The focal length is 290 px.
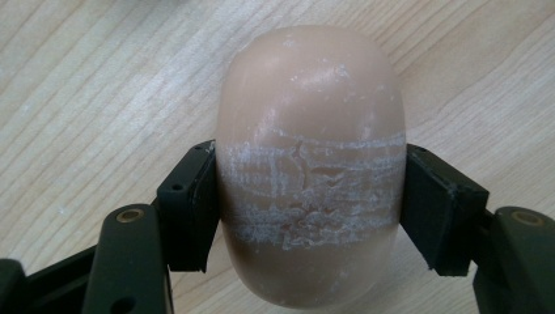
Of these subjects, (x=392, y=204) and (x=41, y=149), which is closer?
(x=392, y=204)

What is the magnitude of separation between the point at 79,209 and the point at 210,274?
0.210ft

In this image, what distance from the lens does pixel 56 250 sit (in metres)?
0.128

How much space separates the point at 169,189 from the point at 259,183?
2.1 centimetres

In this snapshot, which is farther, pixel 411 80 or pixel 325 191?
pixel 411 80

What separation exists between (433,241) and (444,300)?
89 mm

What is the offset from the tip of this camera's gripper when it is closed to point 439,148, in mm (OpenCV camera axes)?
(56, -11, 2)

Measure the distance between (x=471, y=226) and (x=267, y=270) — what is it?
0.167 feet

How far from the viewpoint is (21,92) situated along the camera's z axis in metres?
0.112

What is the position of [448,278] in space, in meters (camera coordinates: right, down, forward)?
(0.078, 0.055, 0.129)

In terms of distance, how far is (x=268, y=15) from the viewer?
10.4 centimetres

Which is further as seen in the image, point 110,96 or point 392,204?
point 110,96

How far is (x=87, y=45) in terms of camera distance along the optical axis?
0.107m

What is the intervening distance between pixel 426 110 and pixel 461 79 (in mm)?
17

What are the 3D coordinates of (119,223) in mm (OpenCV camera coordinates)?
(-34, 14, 61)

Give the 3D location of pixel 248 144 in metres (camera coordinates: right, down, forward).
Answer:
(-0.007, -0.003, 0.067)

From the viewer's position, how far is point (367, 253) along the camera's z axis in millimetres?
76

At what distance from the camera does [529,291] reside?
0.045 metres

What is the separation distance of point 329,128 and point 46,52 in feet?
0.376

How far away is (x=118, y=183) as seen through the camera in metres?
0.120

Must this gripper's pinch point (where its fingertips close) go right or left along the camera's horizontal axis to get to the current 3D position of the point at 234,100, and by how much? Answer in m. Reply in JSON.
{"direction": "left", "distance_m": 0.020}

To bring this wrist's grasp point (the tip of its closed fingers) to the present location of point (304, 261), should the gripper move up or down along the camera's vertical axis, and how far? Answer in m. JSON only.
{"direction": "down", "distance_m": 0.020}

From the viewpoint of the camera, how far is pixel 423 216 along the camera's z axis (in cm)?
7.2

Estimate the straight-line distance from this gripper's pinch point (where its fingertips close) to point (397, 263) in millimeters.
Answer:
62

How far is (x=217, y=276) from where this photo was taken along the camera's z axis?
13.0cm
